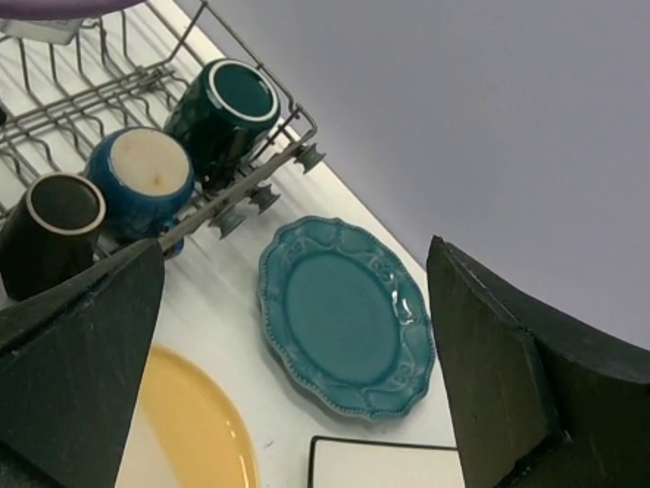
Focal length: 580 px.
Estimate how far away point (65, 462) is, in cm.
9.3
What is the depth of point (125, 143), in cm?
44.8
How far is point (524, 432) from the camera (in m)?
0.08
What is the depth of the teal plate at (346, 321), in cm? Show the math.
Real span ~ 20.4 cm
Edges: (283, 226), (408, 410)
Span in pixels = sqrt((408 - 283)**2 + (410 - 226)**2) = 222 px
Distance from the camera = focal length * real span / span in pixels = 580 * 20.4 / 222 = 53.3 cm
